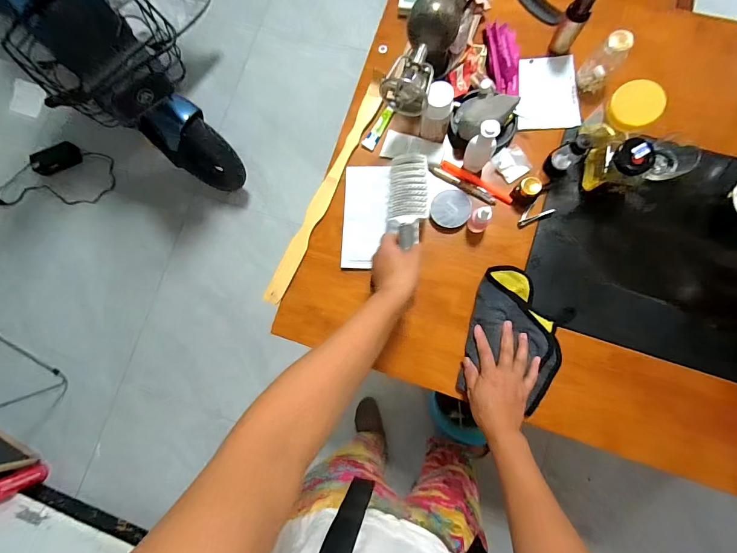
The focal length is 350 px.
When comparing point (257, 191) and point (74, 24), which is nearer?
point (74, 24)

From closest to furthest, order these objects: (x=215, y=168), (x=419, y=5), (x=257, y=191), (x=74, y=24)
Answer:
(x=419, y=5), (x=74, y=24), (x=215, y=168), (x=257, y=191)

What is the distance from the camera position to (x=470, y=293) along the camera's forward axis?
601 millimetres

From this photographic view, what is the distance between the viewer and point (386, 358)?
582 mm

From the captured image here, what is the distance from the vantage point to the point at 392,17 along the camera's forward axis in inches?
26.74

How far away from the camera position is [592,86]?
0.624 meters

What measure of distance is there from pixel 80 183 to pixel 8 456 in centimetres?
106.3

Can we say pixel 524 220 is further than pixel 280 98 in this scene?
No

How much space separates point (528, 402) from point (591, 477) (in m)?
0.973

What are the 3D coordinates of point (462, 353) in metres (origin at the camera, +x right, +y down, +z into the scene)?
(0.157, 0.129, 0.584)

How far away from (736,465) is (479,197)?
57.0 centimetres

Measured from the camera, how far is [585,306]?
608 millimetres

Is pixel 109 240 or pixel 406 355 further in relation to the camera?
pixel 109 240

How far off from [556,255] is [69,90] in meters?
1.288

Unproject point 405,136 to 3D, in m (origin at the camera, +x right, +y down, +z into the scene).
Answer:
(0.067, -0.258, 0.640)

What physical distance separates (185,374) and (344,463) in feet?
3.253

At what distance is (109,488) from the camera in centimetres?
126.9

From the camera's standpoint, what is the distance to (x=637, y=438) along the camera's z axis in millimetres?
552

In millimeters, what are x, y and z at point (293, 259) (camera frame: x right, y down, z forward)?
(-135, -31, 632)

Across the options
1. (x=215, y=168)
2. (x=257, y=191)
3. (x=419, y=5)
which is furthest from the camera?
(x=257, y=191)

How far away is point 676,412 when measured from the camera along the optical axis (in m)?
0.549

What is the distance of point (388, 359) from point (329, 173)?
13.91 inches

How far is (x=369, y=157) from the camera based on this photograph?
0.650 m
